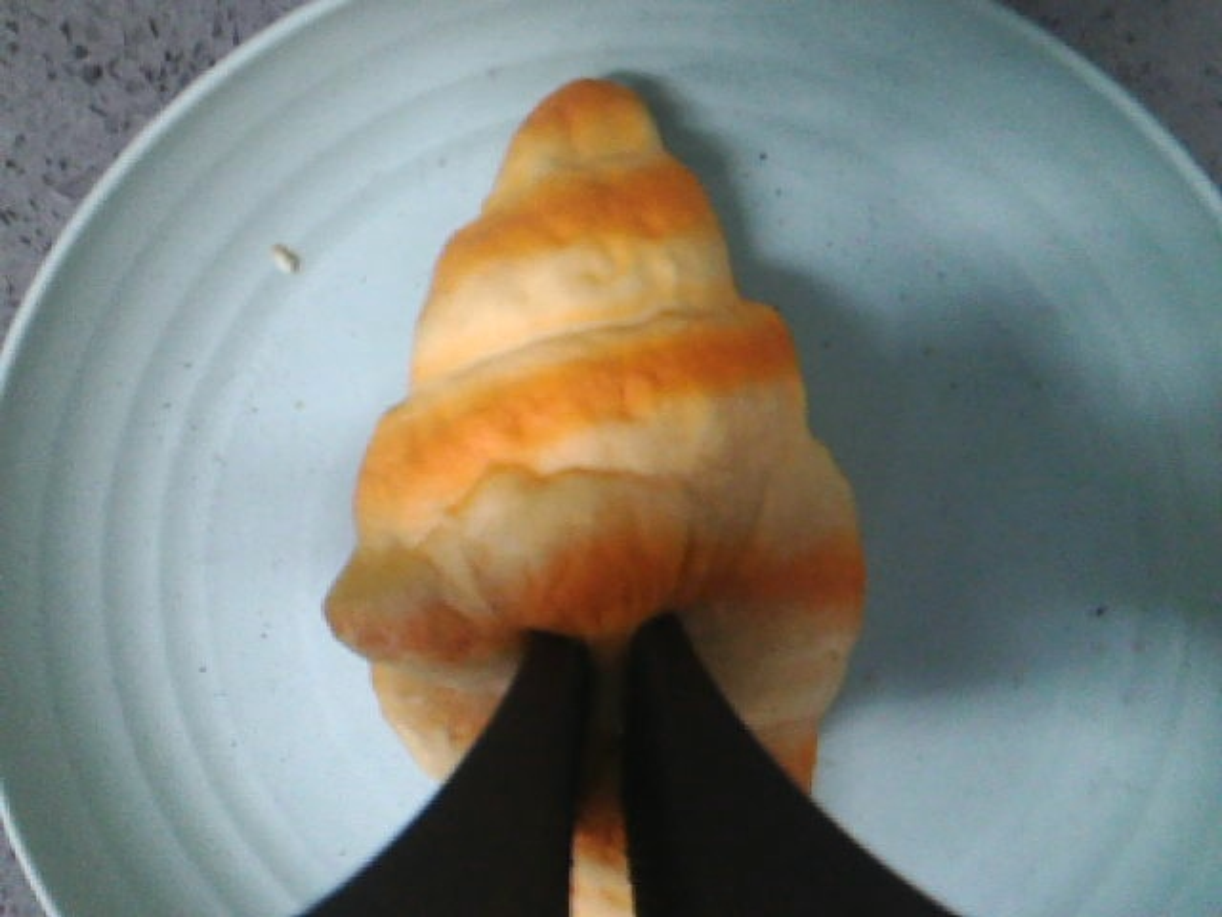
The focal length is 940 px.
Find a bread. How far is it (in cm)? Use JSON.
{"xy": [600, 459], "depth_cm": 11.9}
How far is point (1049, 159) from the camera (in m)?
0.133
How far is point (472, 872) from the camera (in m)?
0.065
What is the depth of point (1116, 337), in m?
0.142
